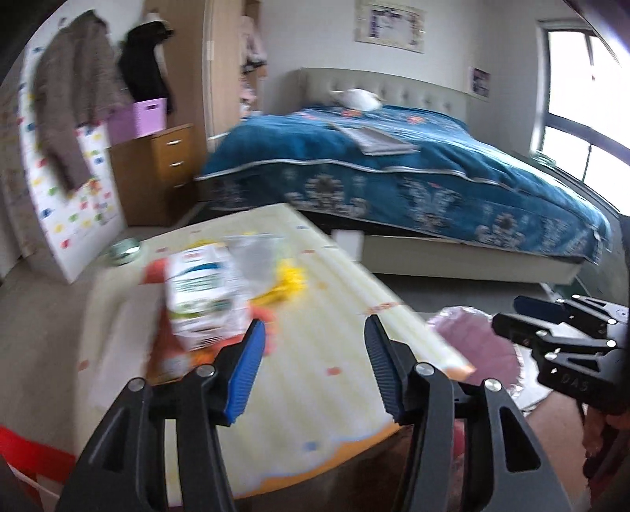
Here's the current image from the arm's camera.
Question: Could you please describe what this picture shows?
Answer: The picture shows black gripper jaws in front of a pale table holding a few packaged items, in a bedroom with a blue-covered bed, a wooden drawer cabinet and a bright window.

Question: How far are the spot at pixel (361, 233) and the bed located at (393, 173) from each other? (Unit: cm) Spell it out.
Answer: twenty-one centimetres

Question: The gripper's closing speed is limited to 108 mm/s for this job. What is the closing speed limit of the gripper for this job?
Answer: The gripper's closing speed limit is 108 mm/s.

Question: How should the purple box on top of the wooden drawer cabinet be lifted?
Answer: Gently, by its opposite sides

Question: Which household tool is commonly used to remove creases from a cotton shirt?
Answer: A clothes iron

